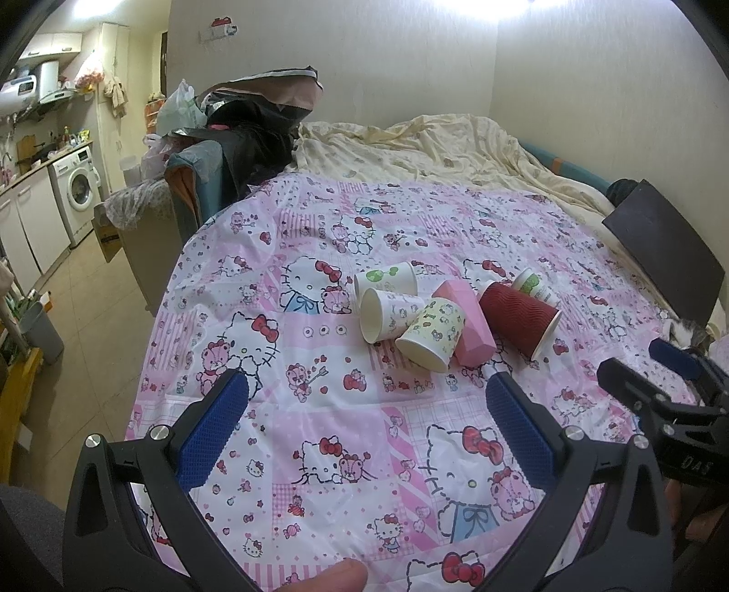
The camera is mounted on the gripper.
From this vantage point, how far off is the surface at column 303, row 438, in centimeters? Approx. 25.0 cm
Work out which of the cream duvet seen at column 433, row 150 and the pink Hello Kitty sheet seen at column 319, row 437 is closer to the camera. The pink Hello Kitty sheet
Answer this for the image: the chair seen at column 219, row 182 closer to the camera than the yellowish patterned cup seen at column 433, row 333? No
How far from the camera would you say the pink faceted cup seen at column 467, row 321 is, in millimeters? Approx. 345 mm
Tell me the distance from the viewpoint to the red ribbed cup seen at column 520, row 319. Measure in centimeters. Approx. 35.1 cm
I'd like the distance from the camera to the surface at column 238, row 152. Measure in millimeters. Approx. 671 mm
